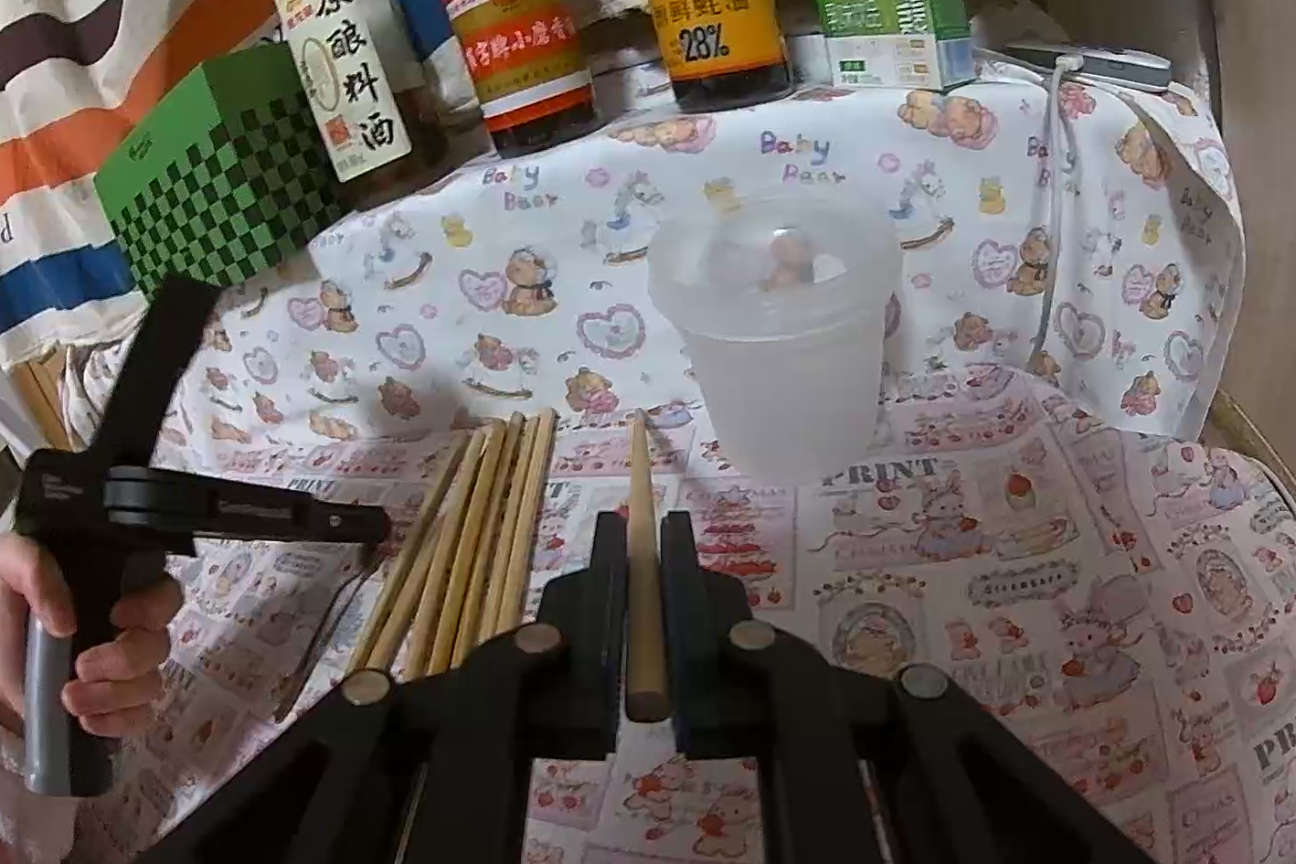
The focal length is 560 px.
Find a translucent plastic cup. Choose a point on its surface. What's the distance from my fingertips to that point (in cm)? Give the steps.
Where the fingertips would meet: pixel (646, 537), depth ~ 12.9 cm
Translucent plastic cup: pixel (810, 370), depth ~ 18.5 cm
Forward = object depth - fingertip depth = 18.5 - 12.9 = 5.6 cm
Right of the fingertips ~ 5.6 cm
Down from the fingertips ~ -4.1 cm
Distance = sqrt(forward**2 + right**2 + down**2) = sqrt(5.6**2 + 5.6**2 + (-4.1)**2) = 8.9 cm
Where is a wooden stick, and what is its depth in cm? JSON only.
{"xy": [647, 704], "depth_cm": 7.0}
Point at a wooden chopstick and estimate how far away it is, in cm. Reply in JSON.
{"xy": [500, 485], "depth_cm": 27.8}
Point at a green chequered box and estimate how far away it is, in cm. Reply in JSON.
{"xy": [221, 185], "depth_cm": 23.4}
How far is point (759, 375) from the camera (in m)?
0.189
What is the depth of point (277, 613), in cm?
23.0
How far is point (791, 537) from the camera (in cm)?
20.8
